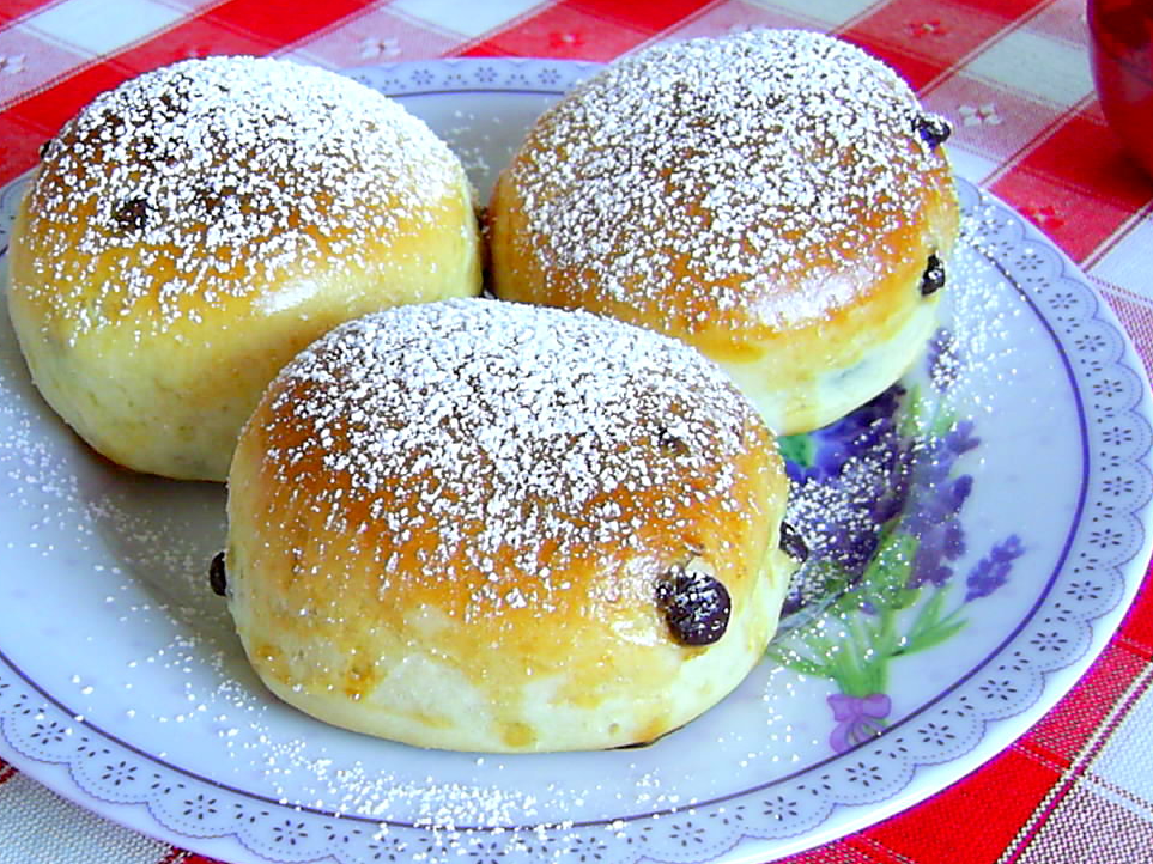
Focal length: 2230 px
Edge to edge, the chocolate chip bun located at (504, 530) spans 79mm.
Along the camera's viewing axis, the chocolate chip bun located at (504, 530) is 313mm out.
